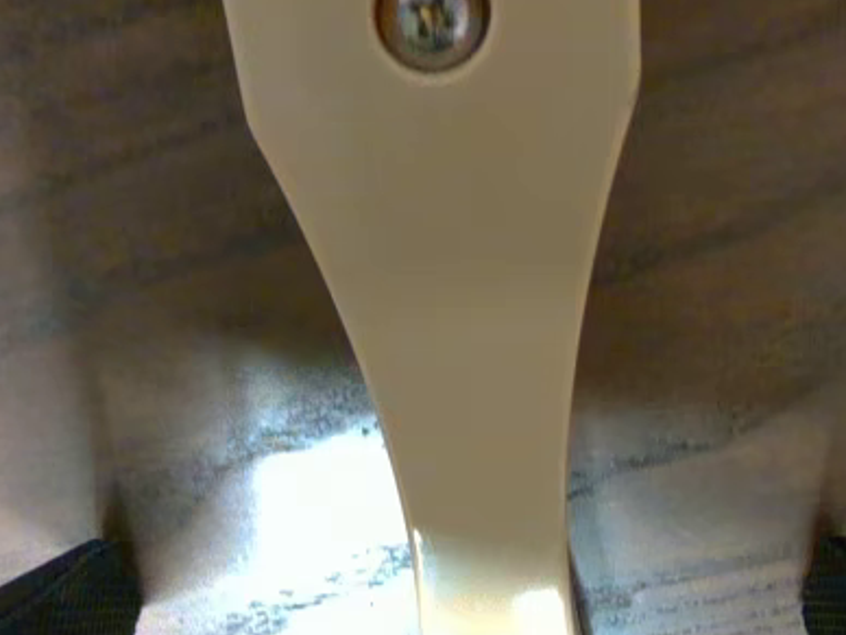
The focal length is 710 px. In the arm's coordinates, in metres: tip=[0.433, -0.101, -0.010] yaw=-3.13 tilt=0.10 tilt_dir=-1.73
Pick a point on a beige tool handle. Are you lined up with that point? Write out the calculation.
Beige tool handle: pixel (443, 166)
Going straight down, the gripper lands at: (463, 597)
Offset right in the image: about -0.002 m
Offset up in the image: about 0.057 m
Image right, in the arm's axes = (cos(yaw), sin(yaw)) = (cos(-3.13), sin(-3.13)) = (-1.000, -0.012)
Image up, in the arm's axes = (-sin(yaw), cos(yaw)) = (0.012, -1.000)
Move = offset right * image right + offset up * image up = -0.002 * (-1.000, -0.012) + 0.057 * (0.012, -1.000) = (0.003, -0.057) m
New position = tip + move = (0.433, -0.101) + (0.003, -0.057) = (0.436, -0.158) m
Length of the move = sqrt(0.003^2 + (-0.057)^2) = 0.057 m
Lined up (within 0.02 m)? 0.057 >= 0.02, so no
